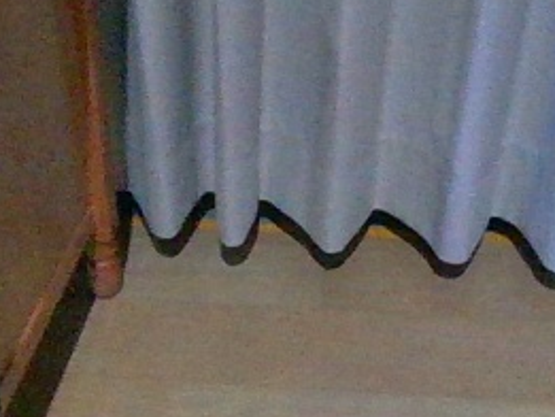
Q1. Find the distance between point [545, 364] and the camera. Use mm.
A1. I'd say 887 mm.

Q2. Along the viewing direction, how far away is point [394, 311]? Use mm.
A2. I'd say 962 mm.

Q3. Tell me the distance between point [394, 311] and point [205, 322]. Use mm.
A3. Somewhere around 214 mm.

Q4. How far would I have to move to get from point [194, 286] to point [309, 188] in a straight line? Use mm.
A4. Estimated: 178 mm.

